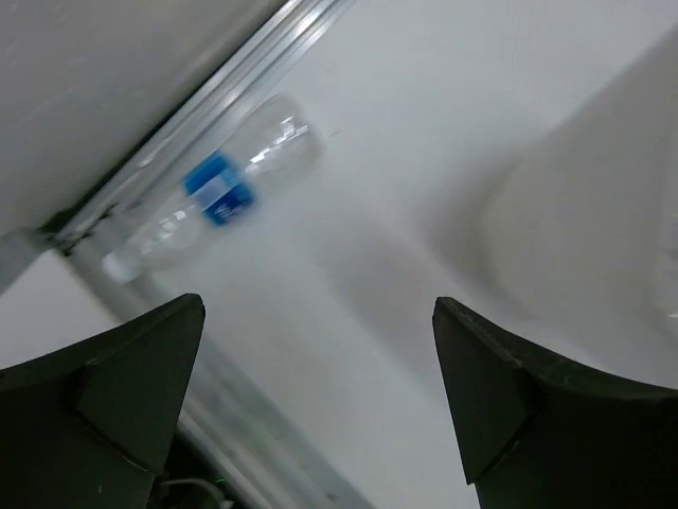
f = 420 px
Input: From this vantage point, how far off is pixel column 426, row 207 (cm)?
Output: Around 41.2 cm.
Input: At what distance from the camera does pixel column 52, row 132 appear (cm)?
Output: 35.8 cm from the camera.
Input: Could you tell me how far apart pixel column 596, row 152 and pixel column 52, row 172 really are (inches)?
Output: approx 20.9 in
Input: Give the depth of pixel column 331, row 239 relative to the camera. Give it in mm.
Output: Close to 416 mm.
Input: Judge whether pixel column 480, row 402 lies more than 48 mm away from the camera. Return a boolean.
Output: true
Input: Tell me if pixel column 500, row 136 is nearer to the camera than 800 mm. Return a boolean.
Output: true
